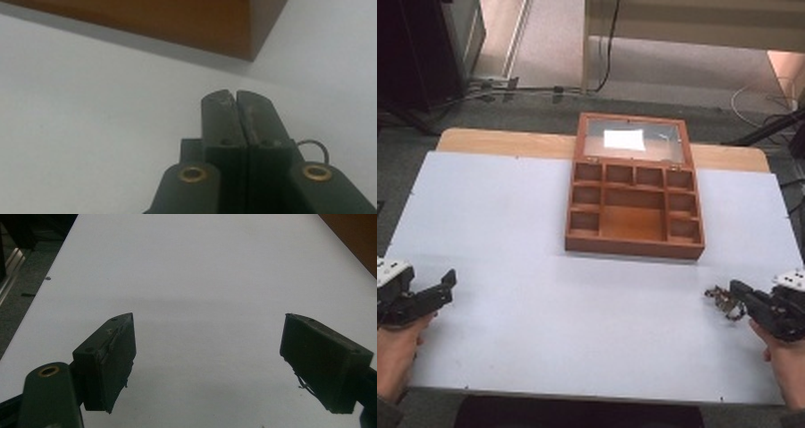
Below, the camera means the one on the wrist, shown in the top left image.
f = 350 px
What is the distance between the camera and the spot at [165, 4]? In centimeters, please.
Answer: 20.6
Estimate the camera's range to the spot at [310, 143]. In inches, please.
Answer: 6.7
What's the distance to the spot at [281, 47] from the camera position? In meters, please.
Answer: 0.212
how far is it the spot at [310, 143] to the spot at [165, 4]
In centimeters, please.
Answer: 11.3
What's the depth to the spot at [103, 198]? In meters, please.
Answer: 0.175
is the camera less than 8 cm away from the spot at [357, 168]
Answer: nope
